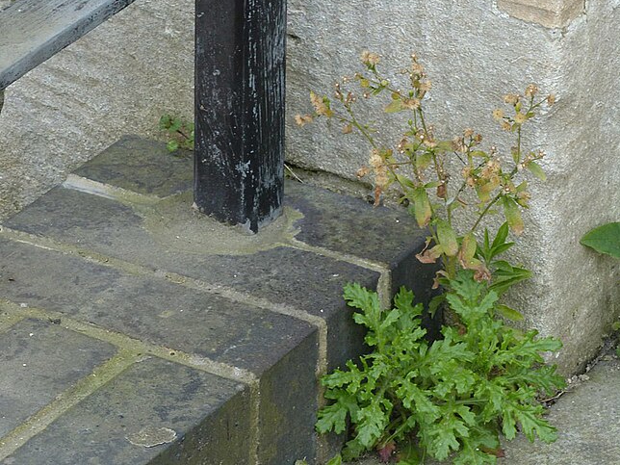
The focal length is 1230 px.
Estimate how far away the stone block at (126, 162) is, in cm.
285.0
